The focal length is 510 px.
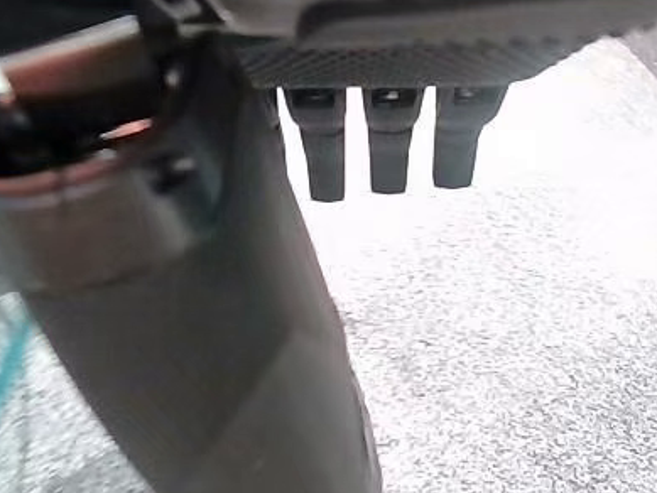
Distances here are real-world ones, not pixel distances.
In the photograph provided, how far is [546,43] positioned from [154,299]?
0.06 meters

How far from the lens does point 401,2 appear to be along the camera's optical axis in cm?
5.3

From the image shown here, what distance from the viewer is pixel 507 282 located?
0.50m

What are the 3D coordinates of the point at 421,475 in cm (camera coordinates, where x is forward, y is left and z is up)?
(43.5, -7.8, -19.2)

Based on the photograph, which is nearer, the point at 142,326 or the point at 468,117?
the point at 142,326

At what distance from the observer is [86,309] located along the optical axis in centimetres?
6.1

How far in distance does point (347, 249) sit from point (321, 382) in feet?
1.41

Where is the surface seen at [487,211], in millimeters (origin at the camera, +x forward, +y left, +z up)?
(531, -166, 36)

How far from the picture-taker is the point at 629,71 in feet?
2.02

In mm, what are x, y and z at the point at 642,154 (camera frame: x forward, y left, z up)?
(568, -355, 104)

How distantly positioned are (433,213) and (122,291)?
48.9 centimetres

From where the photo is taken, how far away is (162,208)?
57 millimetres

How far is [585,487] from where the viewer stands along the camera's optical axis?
1.428 feet

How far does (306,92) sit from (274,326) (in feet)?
0.17

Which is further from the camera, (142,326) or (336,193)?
(336,193)

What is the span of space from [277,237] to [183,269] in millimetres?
14

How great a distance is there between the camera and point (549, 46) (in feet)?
0.23

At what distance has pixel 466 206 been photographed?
532 mm

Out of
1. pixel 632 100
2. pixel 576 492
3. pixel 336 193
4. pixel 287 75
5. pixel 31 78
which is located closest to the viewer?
pixel 31 78

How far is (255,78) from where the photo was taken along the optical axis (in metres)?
0.08

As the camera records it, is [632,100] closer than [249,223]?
No

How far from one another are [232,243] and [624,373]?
0.51 m

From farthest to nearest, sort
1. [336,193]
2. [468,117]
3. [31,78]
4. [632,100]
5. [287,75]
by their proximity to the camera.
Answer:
[632,100]
[336,193]
[468,117]
[287,75]
[31,78]
